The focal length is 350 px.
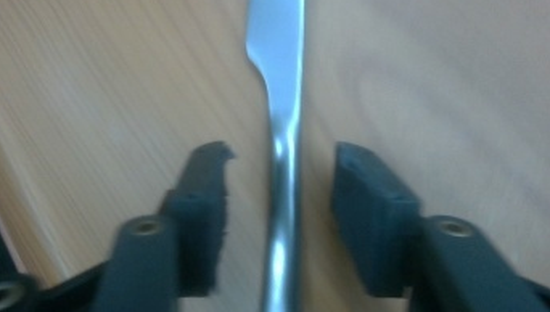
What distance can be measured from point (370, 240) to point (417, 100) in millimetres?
65

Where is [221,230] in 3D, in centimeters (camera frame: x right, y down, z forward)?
(-1.4, 1.9, 8.8)

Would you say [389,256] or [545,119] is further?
[545,119]

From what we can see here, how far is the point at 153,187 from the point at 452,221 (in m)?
0.100

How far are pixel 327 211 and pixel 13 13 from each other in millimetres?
159

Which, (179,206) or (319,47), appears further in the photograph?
(319,47)

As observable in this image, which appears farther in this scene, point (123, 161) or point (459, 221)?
point (123, 161)

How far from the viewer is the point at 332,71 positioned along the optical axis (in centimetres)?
12.7

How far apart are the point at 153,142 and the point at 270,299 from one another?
0.236 feet

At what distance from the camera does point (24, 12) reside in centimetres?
14.3

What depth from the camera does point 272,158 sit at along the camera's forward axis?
12.6 centimetres

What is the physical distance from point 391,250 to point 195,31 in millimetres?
106

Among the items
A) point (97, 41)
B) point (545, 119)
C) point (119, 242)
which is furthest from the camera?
point (97, 41)

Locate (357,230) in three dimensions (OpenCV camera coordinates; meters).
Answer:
(0.019, 0.017, 0.084)

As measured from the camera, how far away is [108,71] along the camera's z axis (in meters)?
0.137

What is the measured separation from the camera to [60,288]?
5.9cm

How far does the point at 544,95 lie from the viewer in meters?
0.118

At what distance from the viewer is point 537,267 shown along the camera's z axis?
0.374 ft

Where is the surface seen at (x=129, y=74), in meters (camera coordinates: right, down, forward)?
(-0.059, -0.033, 0.136)

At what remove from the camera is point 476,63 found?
0.398ft

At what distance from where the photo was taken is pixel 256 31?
130 mm

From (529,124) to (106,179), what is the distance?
0.493 ft

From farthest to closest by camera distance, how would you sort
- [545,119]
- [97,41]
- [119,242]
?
[97,41] > [545,119] > [119,242]
